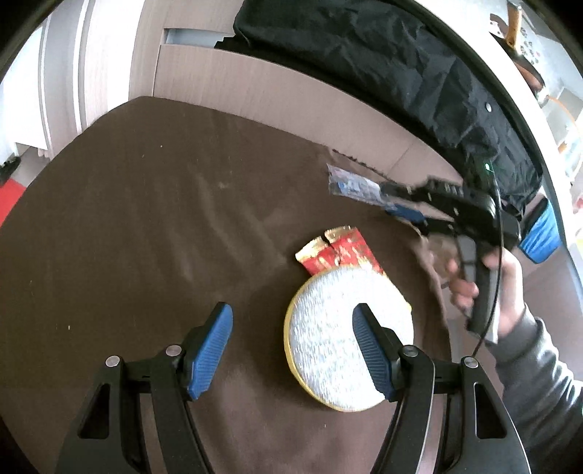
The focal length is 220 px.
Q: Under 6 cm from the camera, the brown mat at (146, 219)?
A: No
